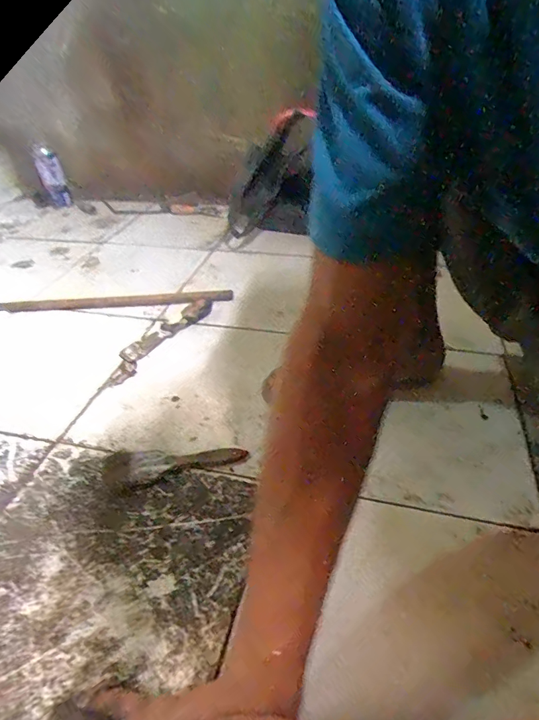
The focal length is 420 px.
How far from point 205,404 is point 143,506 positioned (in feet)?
0.57

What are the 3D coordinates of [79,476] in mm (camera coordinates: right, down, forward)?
(-236, 145, 529)

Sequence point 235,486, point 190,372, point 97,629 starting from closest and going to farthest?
point 97,629 < point 235,486 < point 190,372

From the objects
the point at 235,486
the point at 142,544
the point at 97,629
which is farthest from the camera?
the point at 235,486

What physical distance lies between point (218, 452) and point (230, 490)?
6.0 cm

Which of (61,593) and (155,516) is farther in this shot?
(155,516)

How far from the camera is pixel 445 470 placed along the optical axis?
52.4 cm

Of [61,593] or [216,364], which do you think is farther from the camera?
[216,364]

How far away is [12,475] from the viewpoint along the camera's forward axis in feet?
1.77

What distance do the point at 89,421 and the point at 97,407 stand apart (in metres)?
0.03

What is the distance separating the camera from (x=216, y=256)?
0.98 meters

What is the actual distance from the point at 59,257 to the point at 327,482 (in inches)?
36.35

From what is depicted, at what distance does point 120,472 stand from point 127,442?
0.05 metres

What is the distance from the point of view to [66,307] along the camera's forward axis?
0.84 meters

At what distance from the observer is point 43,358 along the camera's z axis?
0.87 meters

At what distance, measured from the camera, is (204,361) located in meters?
0.70

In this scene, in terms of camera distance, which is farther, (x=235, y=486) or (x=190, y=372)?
(x=190, y=372)

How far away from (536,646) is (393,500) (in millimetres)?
171

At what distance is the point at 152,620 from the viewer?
1.309 feet

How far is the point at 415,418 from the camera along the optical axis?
1.893ft

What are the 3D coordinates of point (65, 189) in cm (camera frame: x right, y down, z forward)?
(-63.3, -52.9, 131.7)

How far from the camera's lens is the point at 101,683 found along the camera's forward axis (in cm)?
36.3

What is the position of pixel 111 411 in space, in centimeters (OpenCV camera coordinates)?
(-22.8, 7.4, 61.3)
